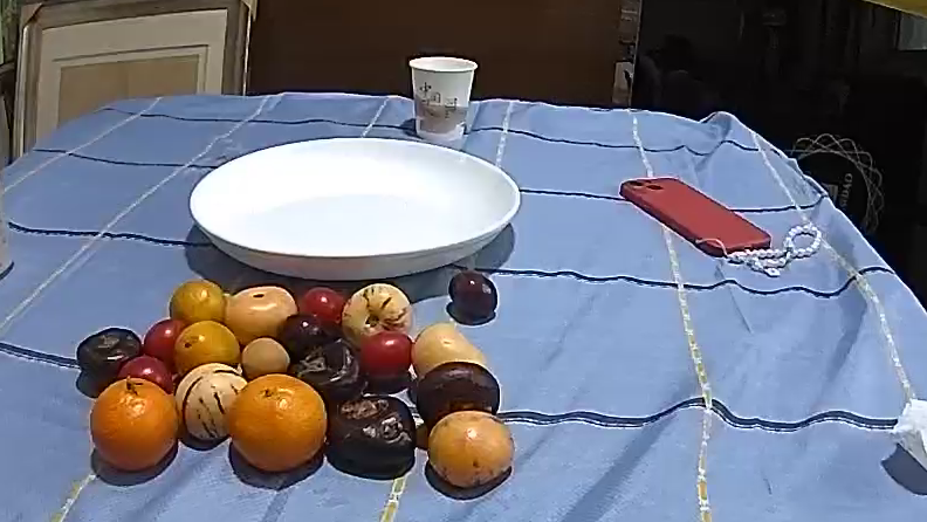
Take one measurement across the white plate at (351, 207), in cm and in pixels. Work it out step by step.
Real span ≈ 25.0 cm
Edge pixels: (191, 209), (516, 209)
Span in pixels = 516 − 191 = 325 px
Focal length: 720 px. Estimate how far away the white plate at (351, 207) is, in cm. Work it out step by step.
Depth = focal length × real span ÷ span in pixels = 720 × 25.0 ÷ 325 = 55.4 cm
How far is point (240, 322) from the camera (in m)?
0.403
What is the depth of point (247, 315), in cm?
40.3
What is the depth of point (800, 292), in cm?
51.8
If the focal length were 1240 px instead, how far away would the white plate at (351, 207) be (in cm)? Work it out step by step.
Depth = focal length × real span ÷ span in pixels = 1240 × 25.0 ÷ 325 = 95.4 cm
